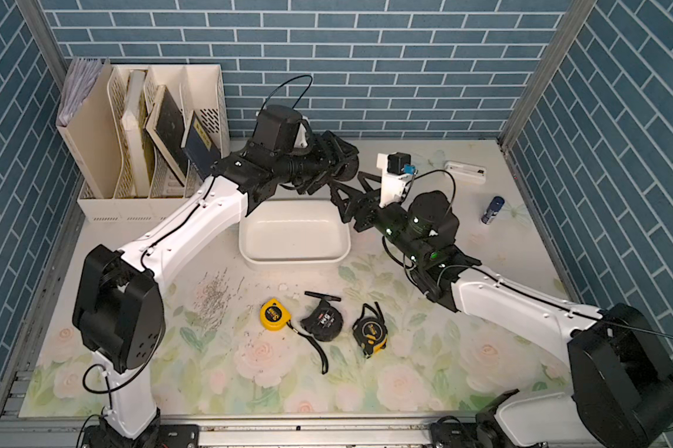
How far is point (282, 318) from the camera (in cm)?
88.1
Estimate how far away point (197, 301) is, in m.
0.930
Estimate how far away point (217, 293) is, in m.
0.942
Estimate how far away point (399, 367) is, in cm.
84.6
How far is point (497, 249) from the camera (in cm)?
102.2
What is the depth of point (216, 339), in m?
0.880
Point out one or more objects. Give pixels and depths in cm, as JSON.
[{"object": "black worn-page book", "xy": [164, 127], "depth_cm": 100.4}]
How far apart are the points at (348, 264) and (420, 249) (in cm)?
32.6
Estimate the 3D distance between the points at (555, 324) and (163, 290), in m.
0.448
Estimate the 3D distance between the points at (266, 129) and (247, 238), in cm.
44.9
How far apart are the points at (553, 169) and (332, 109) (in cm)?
57.3
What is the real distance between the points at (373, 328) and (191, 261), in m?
0.468
